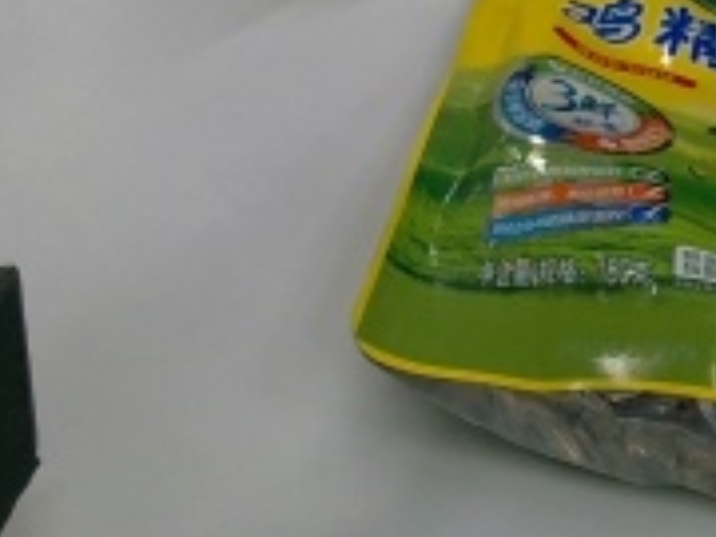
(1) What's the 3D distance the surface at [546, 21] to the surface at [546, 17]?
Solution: 0.2 cm.
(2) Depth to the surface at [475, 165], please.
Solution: 18.8 cm.
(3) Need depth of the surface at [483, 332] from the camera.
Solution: 15.9 cm.
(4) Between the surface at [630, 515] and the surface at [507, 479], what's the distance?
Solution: 2.3 cm.
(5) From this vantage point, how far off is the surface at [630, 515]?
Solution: 16.5 cm.
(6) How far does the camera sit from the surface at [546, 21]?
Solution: 22.9 cm.
